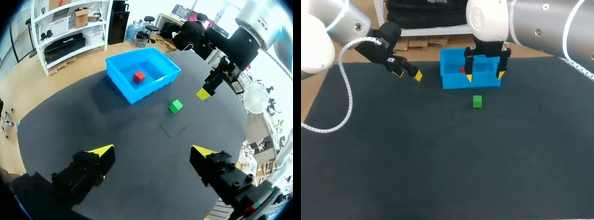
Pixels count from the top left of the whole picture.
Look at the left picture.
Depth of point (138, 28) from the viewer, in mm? Relative to the camera, point (138, 28) sits at a depth of 1642 mm.
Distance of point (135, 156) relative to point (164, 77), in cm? A straight line from point (164, 77) to point (135, 156) would be 24.2 cm long.
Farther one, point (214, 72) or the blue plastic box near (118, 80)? Between point (214, 72) and the blue plastic box near (118, 80), the one lying at greater depth is the blue plastic box near (118, 80).
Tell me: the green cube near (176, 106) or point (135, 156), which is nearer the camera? Of the green cube near (176, 106) and point (135, 156), the shallower in depth is point (135, 156).
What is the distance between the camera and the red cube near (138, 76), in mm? Seen from the camera, the red cube near (138, 76) lies at a depth of 340 mm.
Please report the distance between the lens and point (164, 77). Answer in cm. From the viewpoint of this photo, point (164, 77) is 31.0 cm away.
